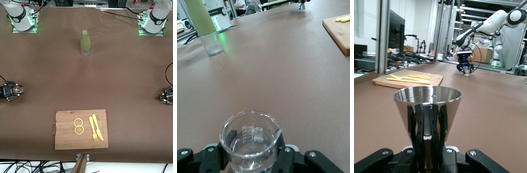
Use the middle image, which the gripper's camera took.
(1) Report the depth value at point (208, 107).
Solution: 27.3 cm.
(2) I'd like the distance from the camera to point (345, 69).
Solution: 26.7 cm.
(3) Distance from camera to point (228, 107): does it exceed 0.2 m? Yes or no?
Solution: Yes.
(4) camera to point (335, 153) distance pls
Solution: 14.6 cm.
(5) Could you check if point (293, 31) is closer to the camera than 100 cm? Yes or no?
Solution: Yes.
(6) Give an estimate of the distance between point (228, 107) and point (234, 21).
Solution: 136.8 cm.
